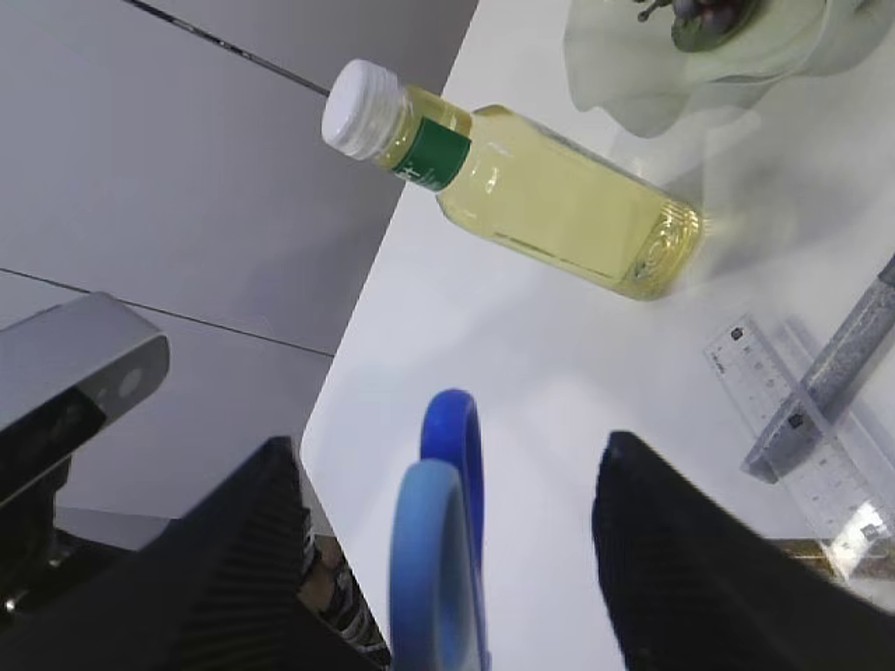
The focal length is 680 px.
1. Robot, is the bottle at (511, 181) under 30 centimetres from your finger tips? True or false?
True
